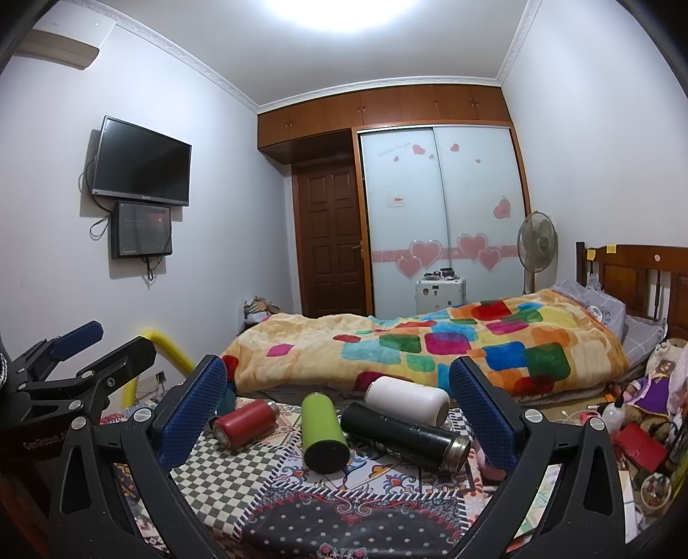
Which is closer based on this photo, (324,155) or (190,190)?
(190,190)

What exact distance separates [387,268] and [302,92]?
1.939m

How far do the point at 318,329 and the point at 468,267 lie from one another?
1586mm

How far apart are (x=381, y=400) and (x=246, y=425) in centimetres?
23.1

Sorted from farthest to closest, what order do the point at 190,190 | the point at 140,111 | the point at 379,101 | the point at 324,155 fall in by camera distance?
the point at 324,155
the point at 379,101
the point at 190,190
the point at 140,111

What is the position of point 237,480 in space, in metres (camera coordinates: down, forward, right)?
(0.280, 0.287, -0.142)

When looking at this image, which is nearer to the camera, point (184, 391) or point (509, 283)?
point (184, 391)

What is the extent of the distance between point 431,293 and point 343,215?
1466 mm

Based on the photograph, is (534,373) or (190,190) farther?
(190,190)

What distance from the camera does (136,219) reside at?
1061 millimetres

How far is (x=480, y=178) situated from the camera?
75.65 inches

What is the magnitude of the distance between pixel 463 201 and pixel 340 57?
161.7 centimetres

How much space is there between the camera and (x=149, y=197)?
3.697ft

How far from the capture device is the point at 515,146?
69.05 inches

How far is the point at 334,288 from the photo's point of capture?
9.892ft

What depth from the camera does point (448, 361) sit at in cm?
73.6

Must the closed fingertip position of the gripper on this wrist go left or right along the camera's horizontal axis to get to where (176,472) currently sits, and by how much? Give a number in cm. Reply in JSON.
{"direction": "left", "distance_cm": 24.7}

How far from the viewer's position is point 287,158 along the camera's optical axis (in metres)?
2.791

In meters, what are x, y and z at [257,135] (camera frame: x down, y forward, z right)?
(-1.561, 2.379, -0.819)

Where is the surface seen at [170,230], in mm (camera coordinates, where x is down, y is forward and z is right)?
(-319, 1308, -963)

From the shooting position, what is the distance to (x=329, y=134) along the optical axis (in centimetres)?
223.0

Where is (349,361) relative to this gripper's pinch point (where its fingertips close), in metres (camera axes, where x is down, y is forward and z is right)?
(0.178, 0.601, 0.036)

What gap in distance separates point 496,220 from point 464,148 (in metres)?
0.692

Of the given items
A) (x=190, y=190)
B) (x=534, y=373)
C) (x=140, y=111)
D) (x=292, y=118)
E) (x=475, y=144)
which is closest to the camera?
(x=534, y=373)

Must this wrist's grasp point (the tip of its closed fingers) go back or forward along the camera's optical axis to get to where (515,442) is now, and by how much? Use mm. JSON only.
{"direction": "back", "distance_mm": 69}

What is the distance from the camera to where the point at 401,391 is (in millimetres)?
401

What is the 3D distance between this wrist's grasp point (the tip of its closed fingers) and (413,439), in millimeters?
264
